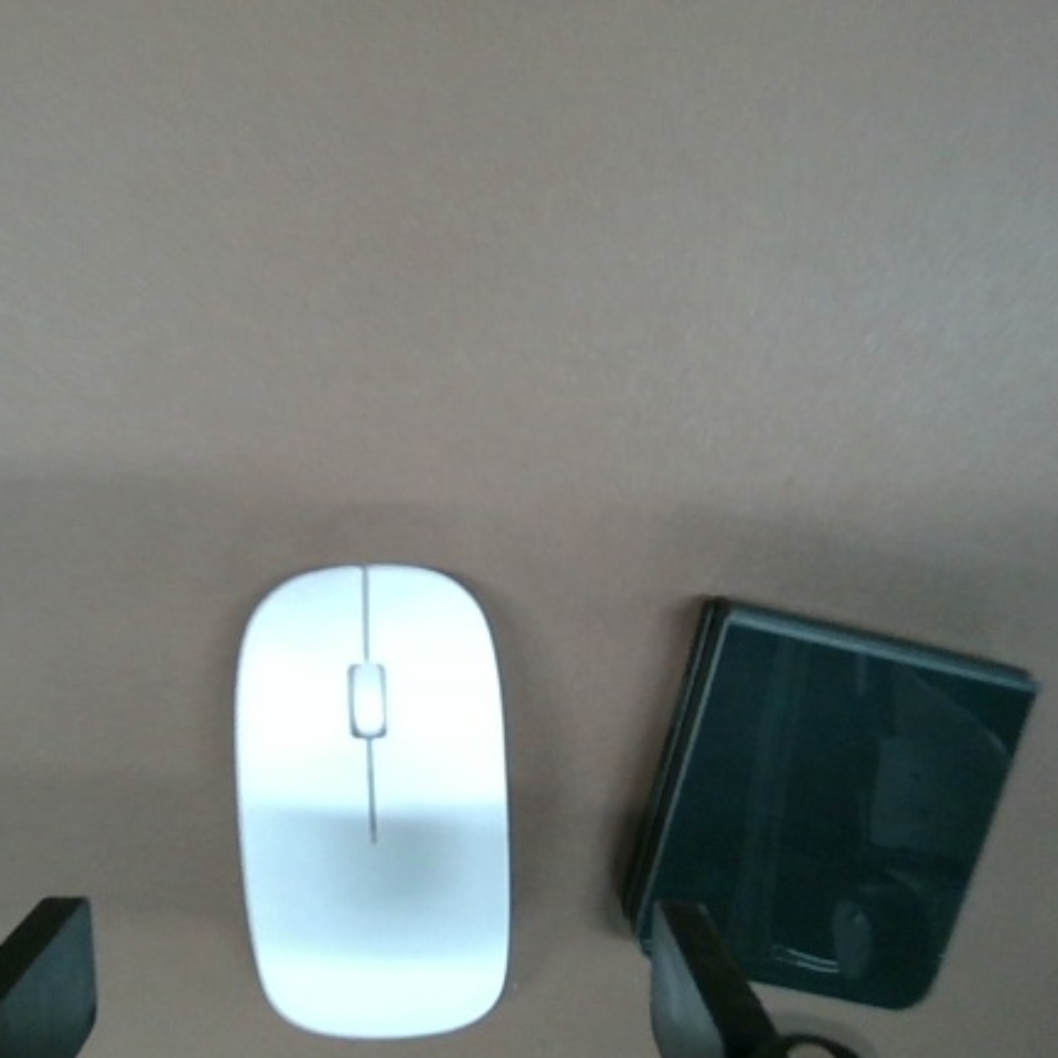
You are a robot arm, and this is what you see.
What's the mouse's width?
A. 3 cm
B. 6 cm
B
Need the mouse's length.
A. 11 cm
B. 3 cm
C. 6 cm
A
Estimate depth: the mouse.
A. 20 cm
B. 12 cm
A
